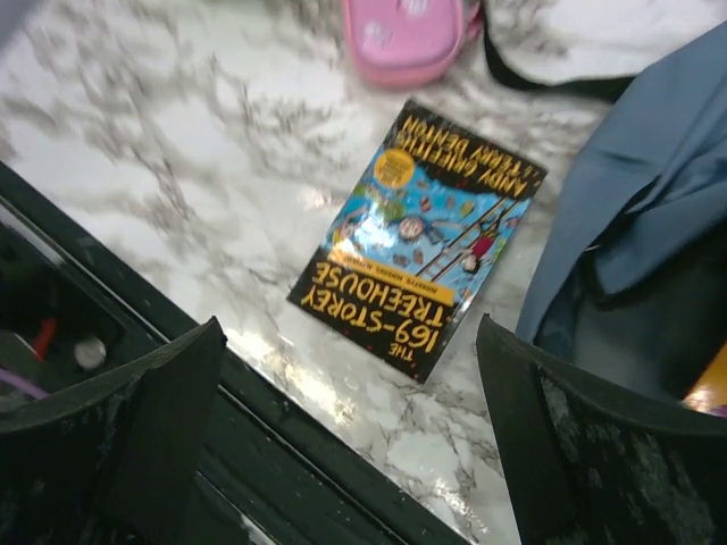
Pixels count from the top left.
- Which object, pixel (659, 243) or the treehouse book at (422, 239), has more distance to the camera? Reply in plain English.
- Looks like the treehouse book at (422, 239).
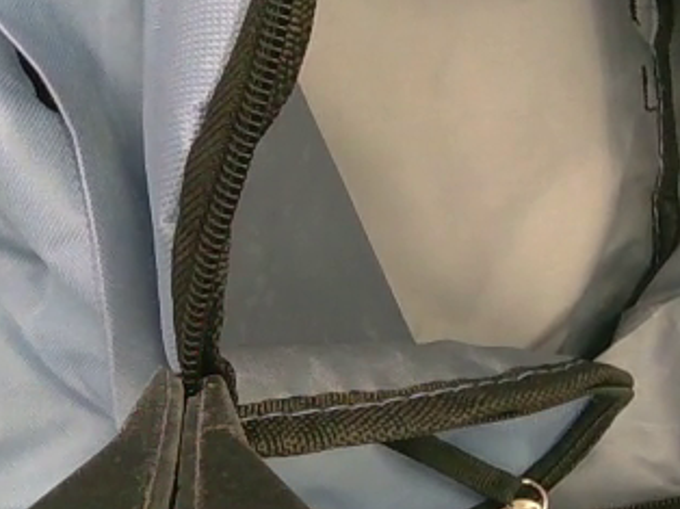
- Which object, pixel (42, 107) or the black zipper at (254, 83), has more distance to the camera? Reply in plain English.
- Looks like pixel (42, 107).
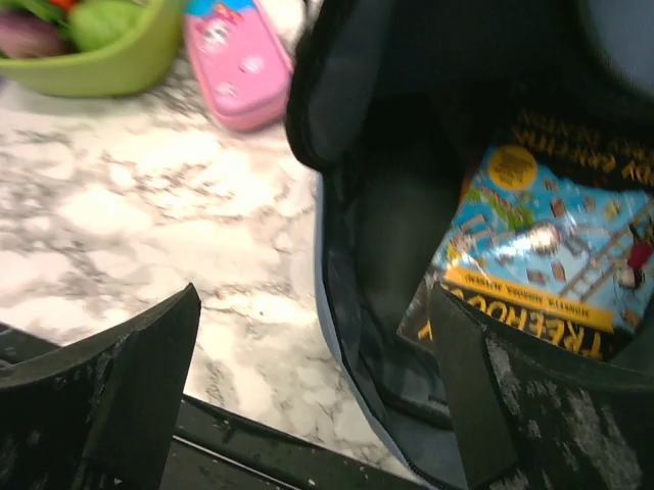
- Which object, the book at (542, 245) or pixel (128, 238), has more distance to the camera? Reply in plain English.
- Looks like pixel (128, 238).
